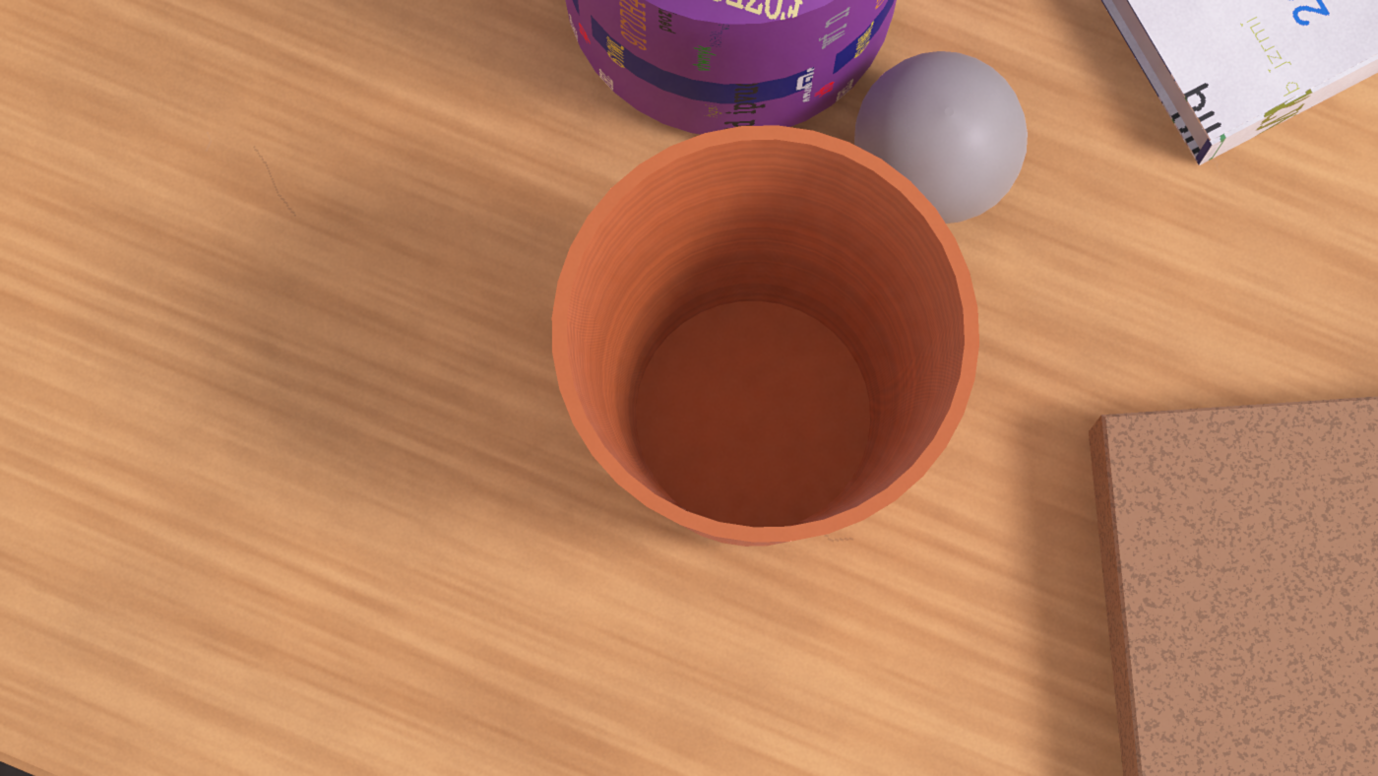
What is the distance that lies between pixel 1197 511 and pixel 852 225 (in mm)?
105

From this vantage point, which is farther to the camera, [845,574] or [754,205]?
[845,574]

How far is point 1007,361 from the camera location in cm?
64.7

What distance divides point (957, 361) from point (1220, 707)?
11.0 cm

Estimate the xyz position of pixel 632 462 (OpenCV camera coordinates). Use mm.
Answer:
(-12, 16, 598)

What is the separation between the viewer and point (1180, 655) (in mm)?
611

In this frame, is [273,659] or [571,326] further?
[273,659]

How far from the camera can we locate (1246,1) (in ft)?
2.123

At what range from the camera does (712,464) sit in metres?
0.637

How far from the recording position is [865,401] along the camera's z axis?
641 millimetres

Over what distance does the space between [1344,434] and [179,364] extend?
269 mm

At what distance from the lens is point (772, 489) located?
636 millimetres

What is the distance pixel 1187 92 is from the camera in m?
0.642

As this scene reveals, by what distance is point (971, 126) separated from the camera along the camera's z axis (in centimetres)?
61.8

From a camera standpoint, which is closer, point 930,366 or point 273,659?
point 930,366

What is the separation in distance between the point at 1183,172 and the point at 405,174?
0.185m

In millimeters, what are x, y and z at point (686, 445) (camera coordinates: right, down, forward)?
(-1, 13, 638)
